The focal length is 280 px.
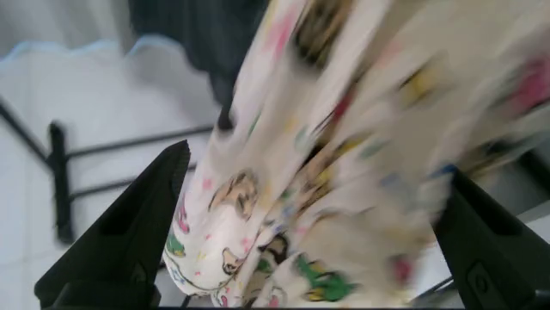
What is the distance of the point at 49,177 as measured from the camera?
83.0 cm

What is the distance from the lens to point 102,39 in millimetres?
1147

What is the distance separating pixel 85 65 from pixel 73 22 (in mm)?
156

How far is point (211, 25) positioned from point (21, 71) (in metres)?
0.916

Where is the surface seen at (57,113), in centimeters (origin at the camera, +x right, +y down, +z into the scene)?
(-73.8, -14.8, 95.0)

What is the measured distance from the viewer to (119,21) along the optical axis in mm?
1073

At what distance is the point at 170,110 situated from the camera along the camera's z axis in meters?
1.062

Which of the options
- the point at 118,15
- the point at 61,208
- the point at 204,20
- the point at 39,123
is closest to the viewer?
the point at 204,20

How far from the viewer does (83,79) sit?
104.7 centimetres

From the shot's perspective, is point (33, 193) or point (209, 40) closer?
point (209, 40)

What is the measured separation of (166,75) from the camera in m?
1.152

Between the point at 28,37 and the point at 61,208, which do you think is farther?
the point at 28,37

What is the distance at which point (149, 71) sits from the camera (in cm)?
114.3

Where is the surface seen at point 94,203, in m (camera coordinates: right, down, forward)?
(-0.529, 0.140, 0.824)

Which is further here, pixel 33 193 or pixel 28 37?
pixel 28 37

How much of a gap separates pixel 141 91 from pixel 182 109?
17.7 cm

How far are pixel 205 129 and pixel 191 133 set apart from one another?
56 millimetres

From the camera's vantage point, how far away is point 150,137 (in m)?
0.981

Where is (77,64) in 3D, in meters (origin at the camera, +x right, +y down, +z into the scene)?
(-0.759, -0.359, 1.079)

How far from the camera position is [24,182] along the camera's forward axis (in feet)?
2.657

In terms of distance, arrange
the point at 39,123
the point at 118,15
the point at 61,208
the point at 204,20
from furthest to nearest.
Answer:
the point at 118,15 > the point at 39,123 > the point at 61,208 > the point at 204,20

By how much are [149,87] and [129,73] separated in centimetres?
10.8

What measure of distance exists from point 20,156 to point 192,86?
1.993 ft
